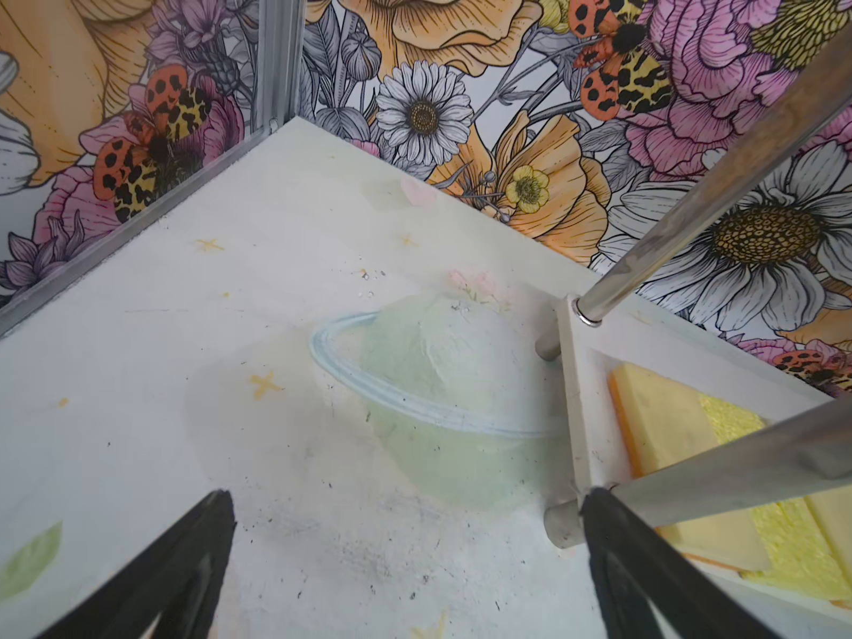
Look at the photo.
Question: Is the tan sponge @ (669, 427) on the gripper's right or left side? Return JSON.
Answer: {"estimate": "right"}

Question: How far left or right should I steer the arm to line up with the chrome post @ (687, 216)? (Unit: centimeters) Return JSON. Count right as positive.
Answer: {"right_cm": 19.3}

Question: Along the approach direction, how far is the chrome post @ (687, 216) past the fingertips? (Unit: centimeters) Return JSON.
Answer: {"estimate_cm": 18.8}

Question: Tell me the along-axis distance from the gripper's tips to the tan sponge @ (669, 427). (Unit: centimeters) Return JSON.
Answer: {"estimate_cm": 12.6}

